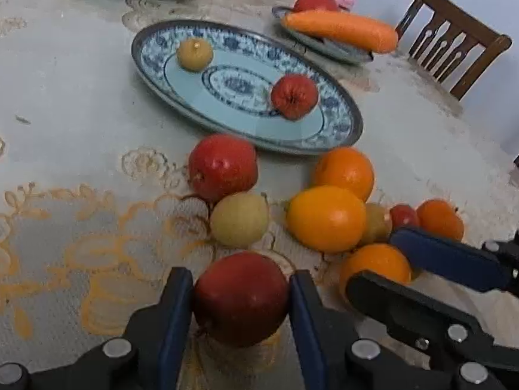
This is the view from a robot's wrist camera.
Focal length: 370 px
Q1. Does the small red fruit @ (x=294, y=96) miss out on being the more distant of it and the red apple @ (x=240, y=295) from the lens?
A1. no

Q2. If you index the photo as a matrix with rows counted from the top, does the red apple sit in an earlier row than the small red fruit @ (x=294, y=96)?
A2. no

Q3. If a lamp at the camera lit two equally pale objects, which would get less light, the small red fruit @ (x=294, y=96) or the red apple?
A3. the small red fruit

